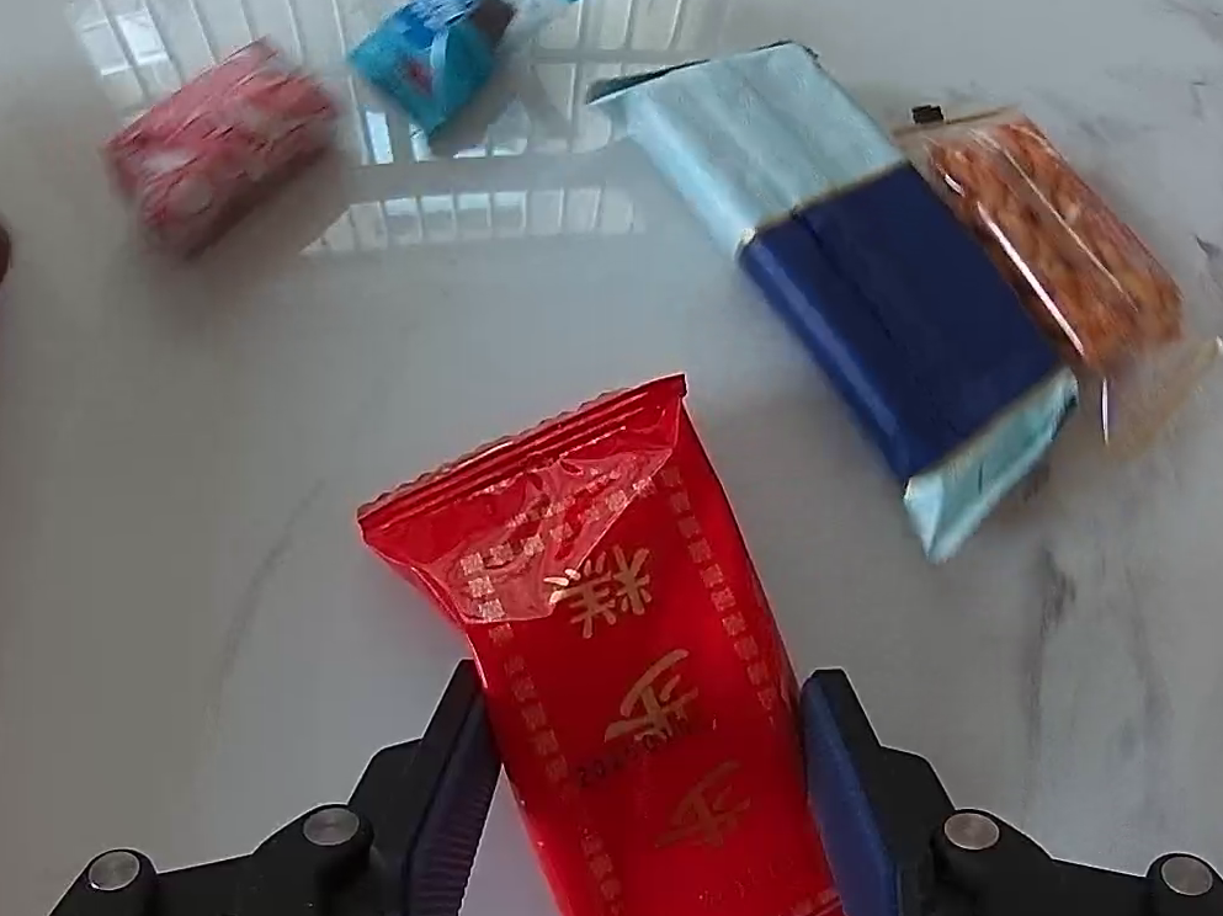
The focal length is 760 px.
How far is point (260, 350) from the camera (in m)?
0.135
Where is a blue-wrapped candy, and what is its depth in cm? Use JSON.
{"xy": [436, 48], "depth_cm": 14.3}
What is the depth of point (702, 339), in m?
0.149
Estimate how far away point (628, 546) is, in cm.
10.5
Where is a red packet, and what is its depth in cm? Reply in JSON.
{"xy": [580, 548], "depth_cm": 10.5}
